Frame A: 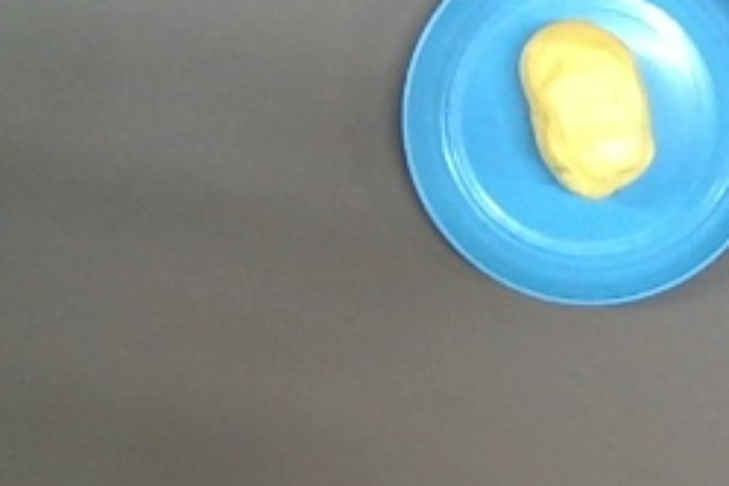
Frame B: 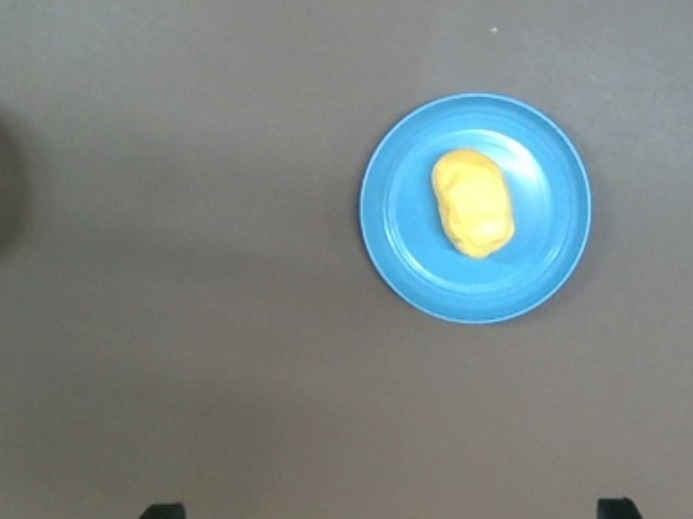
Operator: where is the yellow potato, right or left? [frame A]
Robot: right
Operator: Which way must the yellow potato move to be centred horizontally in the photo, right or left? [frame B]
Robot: left
